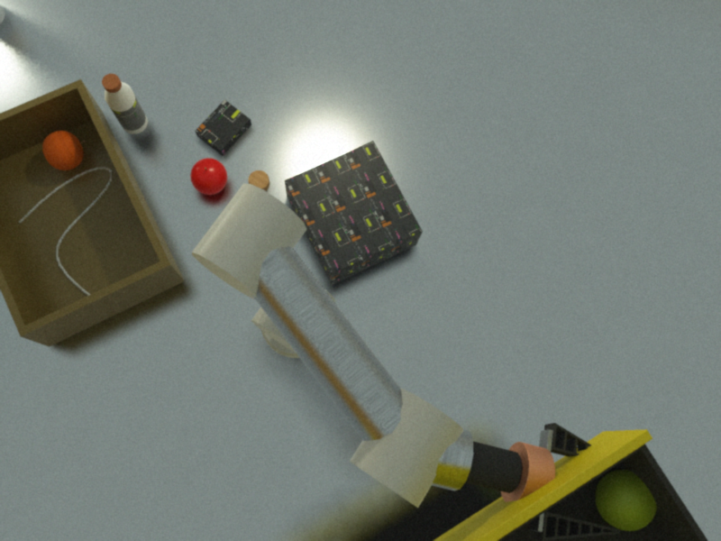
**At what distance from the camera does the point at column 27, row 316 appear?**
1.15 m

**What depth does the camera see the bottle @ column 123, row 105 at?**
1.23 m

**From this vantage point, how far off is the box @ column 223, row 127?**
1.32 m

**Please compute the straight-line distance between the bottle @ column 123, row 105 and the box @ column 223, row 127.**
0.18 m

**Is the point at column 440, row 448 nearer the camera than the point at column 402, row 233, or is it the reverse?**
the point at column 440, row 448

**Estimate how far the point at column 325, row 195 lies from the point at column 27, row 316 in the physical scene.**
0.54 m

**From the camera, how far is the point at column 122, row 108?**
1.23 m

**camera to the point at column 144, row 131 distance pls**
1.33 m

